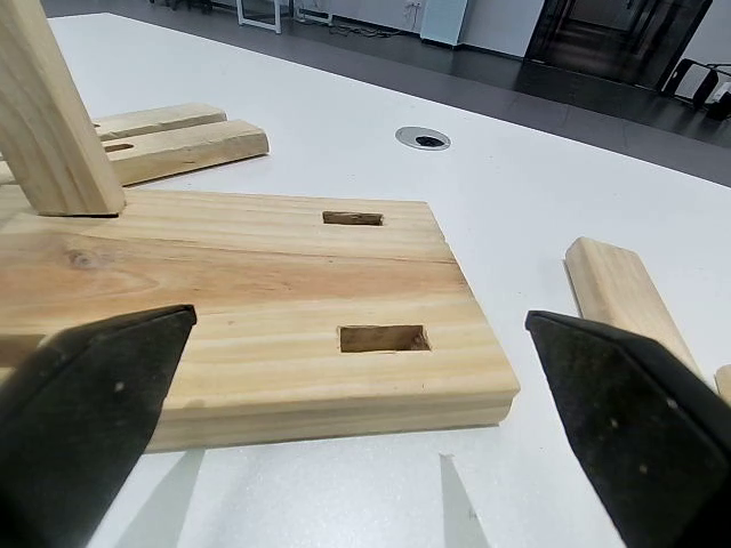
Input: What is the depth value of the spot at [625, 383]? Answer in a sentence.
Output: Looking through the camera, the spot at [625, 383] is about 6.3 cm away.
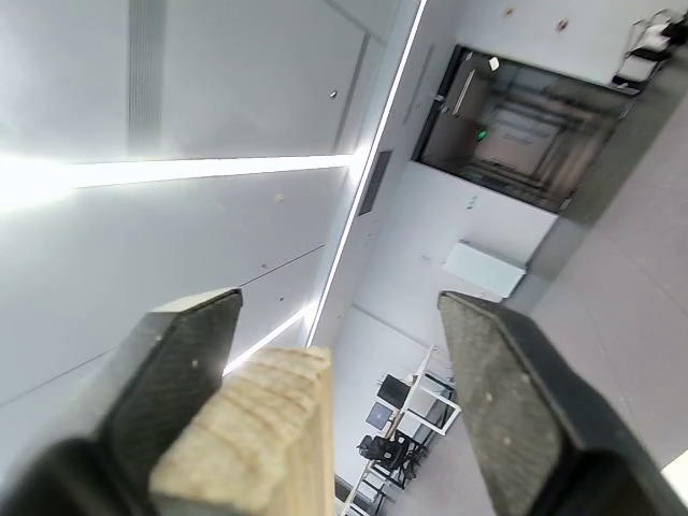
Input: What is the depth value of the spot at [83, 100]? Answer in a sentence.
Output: Looking through the camera, the spot at [83, 100] is about 138.7 cm away.
